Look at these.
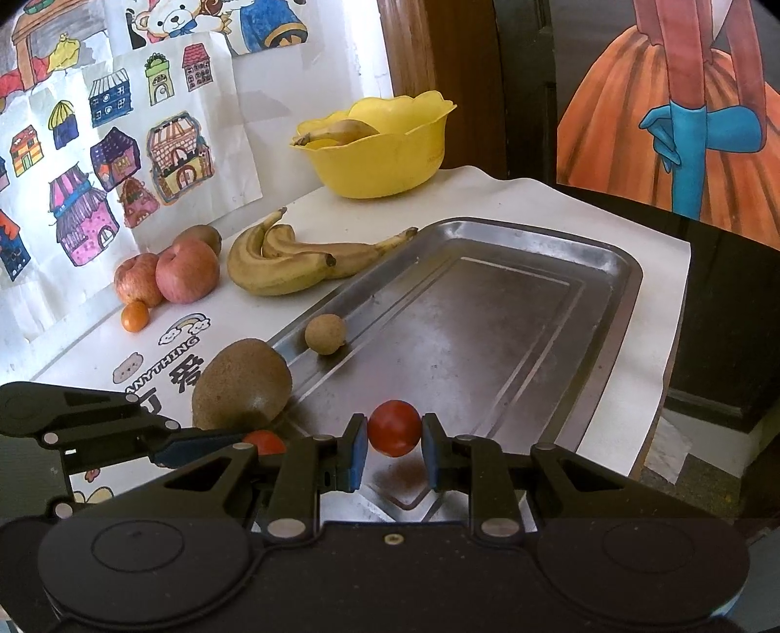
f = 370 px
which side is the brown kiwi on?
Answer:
Left
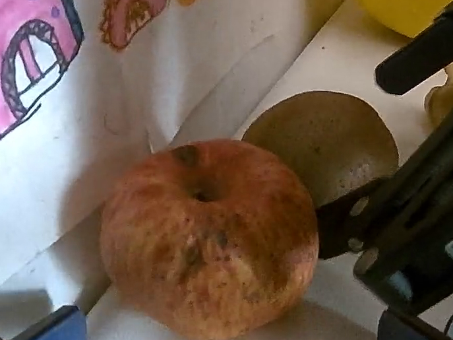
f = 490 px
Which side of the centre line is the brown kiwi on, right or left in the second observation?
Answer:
Right
